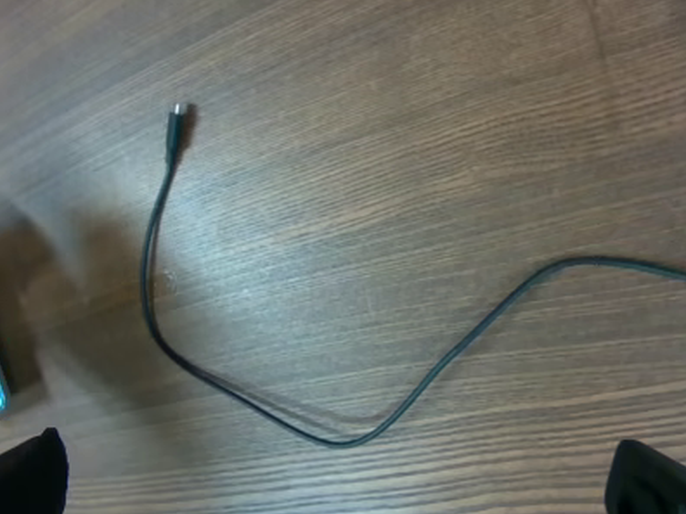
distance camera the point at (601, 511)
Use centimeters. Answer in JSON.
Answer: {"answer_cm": 29.1}
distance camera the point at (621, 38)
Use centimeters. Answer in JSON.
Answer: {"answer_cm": 27.8}
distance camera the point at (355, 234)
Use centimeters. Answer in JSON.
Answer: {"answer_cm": 33.6}
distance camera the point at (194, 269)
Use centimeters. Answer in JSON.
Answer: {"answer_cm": 38.1}
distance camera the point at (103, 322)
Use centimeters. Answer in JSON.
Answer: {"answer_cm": 41.5}
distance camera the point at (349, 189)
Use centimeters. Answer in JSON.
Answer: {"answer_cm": 33.7}
